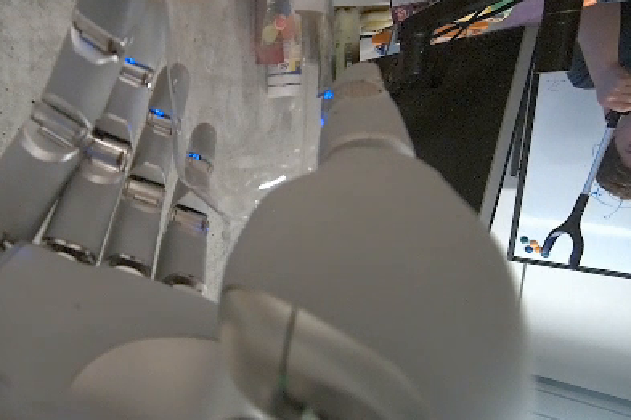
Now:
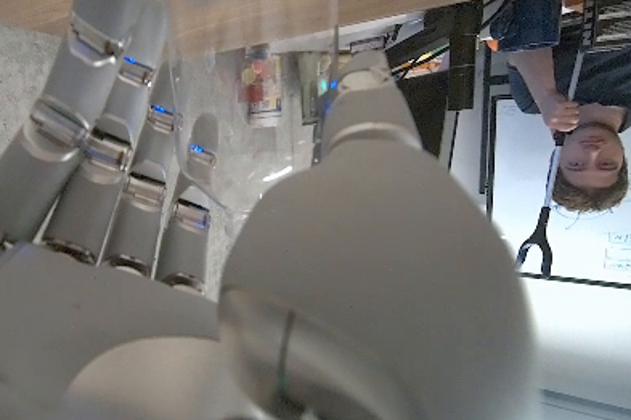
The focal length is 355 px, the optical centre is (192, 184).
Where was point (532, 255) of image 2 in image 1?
[560, 244]
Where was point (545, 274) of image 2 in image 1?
[572, 265]
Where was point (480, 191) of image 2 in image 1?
[511, 174]
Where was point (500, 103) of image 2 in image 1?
[543, 77]
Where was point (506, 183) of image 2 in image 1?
[541, 166]
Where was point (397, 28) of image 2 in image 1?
out of view
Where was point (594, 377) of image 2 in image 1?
[615, 372]
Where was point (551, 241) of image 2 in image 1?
[585, 230]
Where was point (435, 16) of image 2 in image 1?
out of view
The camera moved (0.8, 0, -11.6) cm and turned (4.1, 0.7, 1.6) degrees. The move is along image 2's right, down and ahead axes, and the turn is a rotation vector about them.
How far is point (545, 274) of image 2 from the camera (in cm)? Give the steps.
In image 1: (572, 265)
Lens distortion: small, but non-square pixels can throw off triangulation
Depth ≈ 162.6 cm
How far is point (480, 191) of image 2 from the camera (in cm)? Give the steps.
In image 1: (511, 174)
Lens distortion: small
Without the rotation = (511, 174) rotated by (-4.1, -0.7, -1.6) degrees = (503, 191)
Parallax in x = 503 - 480 = 23 px
Pixels from centre = 503 - 192 = 311 px
Depth = (focal length * move right - pixels from centre * move ahead) / parallax = (355 * 0.8 - 311 * (-11.6)) / 23 = (284 - (-3607.6)) / 23 = 3891.6 / 23 = 169.2 cm
